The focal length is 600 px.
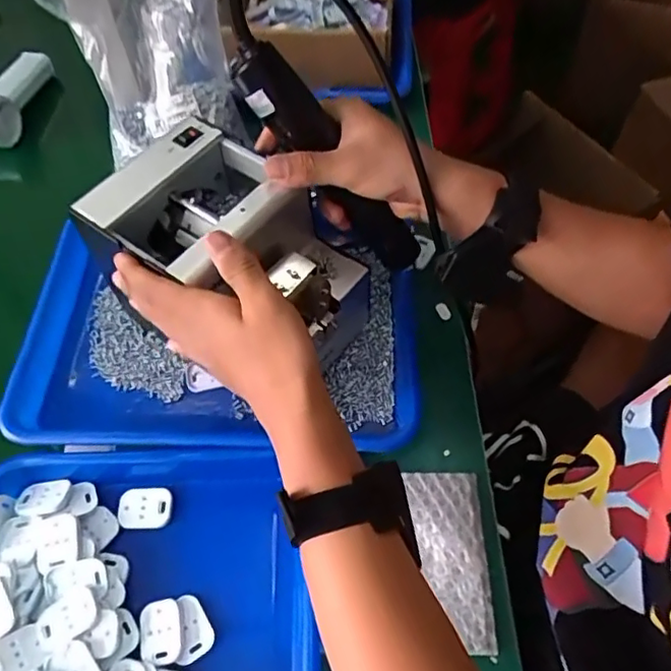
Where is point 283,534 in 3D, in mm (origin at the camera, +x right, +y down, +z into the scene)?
(-39, 148, 444)

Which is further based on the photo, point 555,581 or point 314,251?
point 314,251

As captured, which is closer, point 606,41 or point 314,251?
point 314,251

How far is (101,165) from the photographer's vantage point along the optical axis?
0.884 meters

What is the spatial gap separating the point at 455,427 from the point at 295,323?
0.675ft

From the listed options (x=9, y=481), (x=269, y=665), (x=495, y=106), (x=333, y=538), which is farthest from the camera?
(x=495, y=106)

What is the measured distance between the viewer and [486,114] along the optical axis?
1662 millimetres

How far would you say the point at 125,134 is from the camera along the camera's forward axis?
1.903 feet

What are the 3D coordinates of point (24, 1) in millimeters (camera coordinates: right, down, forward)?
(-470, -505, 905)

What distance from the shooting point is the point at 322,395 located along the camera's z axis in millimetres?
351

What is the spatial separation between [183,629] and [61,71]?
662 mm

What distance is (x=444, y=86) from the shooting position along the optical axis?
1415mm

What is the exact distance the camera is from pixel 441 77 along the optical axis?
54.33 inches

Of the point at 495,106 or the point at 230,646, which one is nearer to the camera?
the point at 230,646

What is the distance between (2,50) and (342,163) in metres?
0.647

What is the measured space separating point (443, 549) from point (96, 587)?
245 millimetres

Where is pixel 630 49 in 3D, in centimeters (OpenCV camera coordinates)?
(88.4, -85.7, 179.1)

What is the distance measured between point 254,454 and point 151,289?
0.500 feet

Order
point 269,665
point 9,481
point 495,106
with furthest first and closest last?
point 495,106
point 9,481
point 269,665

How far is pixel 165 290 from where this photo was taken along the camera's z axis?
1.227ft

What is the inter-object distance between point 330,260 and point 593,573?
0.286 meters

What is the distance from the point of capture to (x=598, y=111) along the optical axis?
187.8cm

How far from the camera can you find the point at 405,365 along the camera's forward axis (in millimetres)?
516
